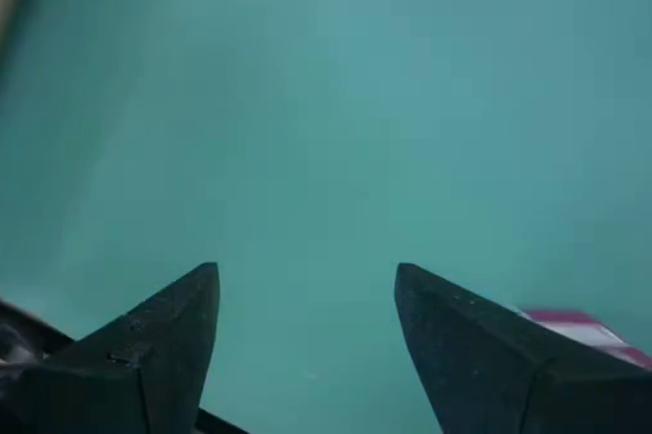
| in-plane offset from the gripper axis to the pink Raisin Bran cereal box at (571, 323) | Right by 17 cm / down by 9 cm. |
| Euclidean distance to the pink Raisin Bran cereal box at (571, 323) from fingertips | 22 cm. |
